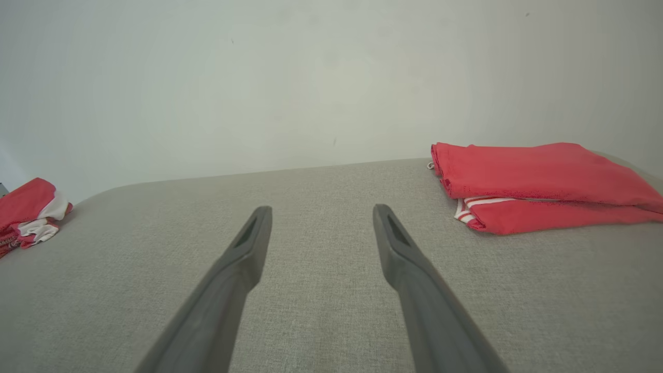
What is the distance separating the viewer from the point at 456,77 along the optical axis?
0.502 meters

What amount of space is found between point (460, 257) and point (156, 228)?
38.4 centimetres

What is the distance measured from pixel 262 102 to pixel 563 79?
2.044 feet

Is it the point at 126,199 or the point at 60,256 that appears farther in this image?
the point at 126,199

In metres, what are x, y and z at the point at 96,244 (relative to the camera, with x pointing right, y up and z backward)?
(-0.334, -0.055, -0.343)

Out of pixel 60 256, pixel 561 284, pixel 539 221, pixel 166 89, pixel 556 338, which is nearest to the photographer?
pixel 556 338

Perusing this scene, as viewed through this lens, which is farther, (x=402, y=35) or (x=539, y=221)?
(x=402, y=35)

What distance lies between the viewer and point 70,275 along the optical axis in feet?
0.970

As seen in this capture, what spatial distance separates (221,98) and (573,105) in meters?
0.760

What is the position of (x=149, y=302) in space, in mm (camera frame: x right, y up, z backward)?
(-180, -95, -241)

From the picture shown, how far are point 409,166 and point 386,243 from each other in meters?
0.346

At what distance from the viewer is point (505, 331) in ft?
0.555

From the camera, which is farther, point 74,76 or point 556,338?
point 74,76

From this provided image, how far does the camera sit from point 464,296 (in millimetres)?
195

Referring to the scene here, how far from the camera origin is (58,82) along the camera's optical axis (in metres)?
0.647

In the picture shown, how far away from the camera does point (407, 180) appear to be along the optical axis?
1.193ft

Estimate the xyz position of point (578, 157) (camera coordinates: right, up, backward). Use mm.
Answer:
(301, 59, -297)

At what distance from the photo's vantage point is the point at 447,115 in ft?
1.766

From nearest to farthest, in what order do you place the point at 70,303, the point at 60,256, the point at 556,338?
the point at 556,338 < the point at 70,303 < the point at 60,256

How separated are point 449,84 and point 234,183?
18.37 inches

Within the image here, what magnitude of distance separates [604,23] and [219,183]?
2.471ft

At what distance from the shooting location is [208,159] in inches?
27.04

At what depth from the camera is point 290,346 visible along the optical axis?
0.609 feet
